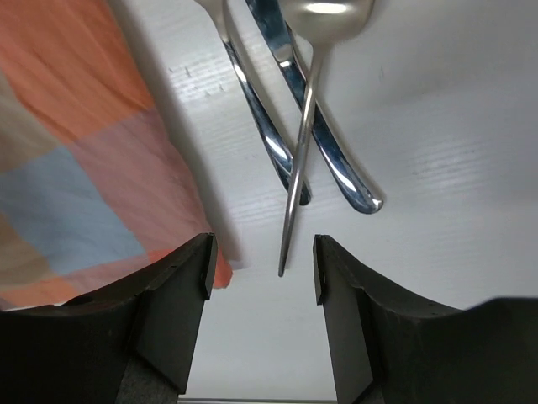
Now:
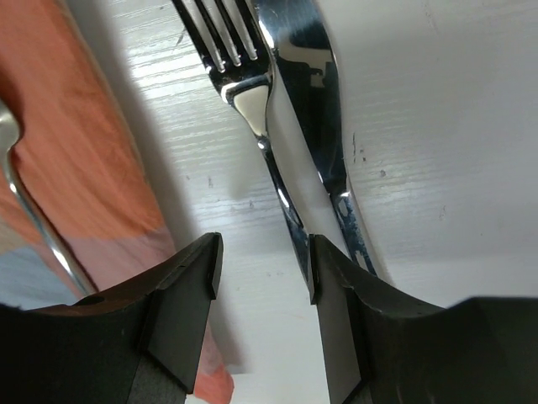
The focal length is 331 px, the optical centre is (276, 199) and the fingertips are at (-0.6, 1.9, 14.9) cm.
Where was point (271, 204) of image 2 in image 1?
[235, 87]
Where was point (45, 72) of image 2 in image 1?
out of view
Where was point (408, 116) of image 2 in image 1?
out of view
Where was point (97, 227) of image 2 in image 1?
[105, 113]
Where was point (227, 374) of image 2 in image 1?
[228, 266]
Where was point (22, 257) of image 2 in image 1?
[61, 154]
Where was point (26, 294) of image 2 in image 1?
[65, 189]
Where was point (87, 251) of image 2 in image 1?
[101, 142]
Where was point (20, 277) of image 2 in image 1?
[60, 176]
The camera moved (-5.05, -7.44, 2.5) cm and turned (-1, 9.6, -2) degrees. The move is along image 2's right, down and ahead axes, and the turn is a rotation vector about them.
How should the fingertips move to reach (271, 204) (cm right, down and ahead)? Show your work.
Same point in image 1: (235, 87)
Lens distortion: small
With the camera's turn undone = (235, 87) rotated by (1, -9.6, 2) degrees = (181, 74)
Parallax in y = 74 − 204 = -130 px
Pixels from centre = 74 − 199 = -125 px
Depth = (focal length × move down − pixels from centre × move ahead) / parallax = (331 × (-7.44) − (-125) × 2.5) / (-130) = (-2462.64 − (-312.5)) / (-130) = -2150.14 / (-130) = 16.5 cm
Right of the camera = (x − centre x) × depth / focal length = (271 − 276) × 16.5 / 331 = -0.2 cm
Down from the camera = (y − centre y) × depth / focal length = (204 − 199) × 16.5 / 331 = 0.2 cm
From the fingertips = (right, down, depth) − fingertips = (-0.2, 0.2, 16.5) − (-0.6, 1.9, 14.9) = (0.4, -1.7, 1.6) cm
Would the fingertips close on that exact spot? no
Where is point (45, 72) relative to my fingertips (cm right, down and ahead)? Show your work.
Same point in image 1: out of view, so can't triangulate
Depth ≈ 13.2 cm
Right of the camera = (x − centre x) × depth / focal length = (45 − 276) × 13.2 / 331 = -9.2 cm
Down from the camera = (y − centre y) × depth / focal length = (72 − 199) × 13.2 / 331 = -5.1 cm
From the fingertips = (right, down, depth) − fingertips = (-9.2, -5.1, 13.2) − (-0.6, 1.9, 14.9) = (-8.6, -7.0, -1.7) cm
Would the fingertips close on that exact spot? no
